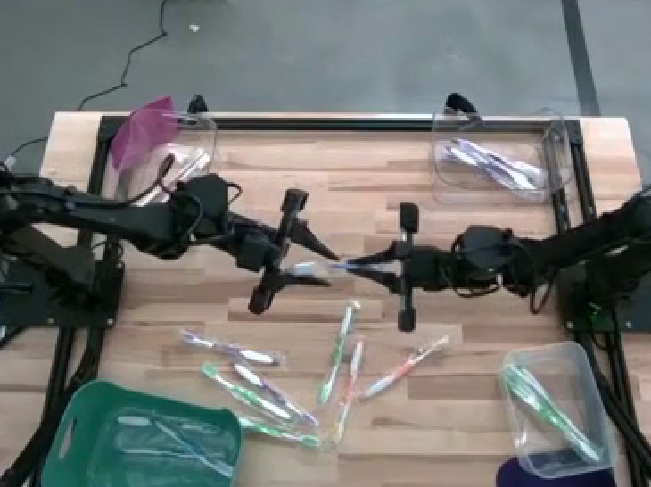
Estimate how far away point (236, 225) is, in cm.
79.6
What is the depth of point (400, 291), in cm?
82.2
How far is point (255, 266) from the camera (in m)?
0.736
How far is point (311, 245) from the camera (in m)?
0.786
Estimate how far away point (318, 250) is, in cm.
78.7
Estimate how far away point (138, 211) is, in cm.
77.7
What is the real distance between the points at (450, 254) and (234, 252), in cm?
30.6
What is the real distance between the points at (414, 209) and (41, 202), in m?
0.492
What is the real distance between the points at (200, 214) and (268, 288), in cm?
14.7
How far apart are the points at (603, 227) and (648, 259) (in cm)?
13.2
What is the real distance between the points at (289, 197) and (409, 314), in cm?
23.4
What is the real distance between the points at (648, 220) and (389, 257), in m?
0.332
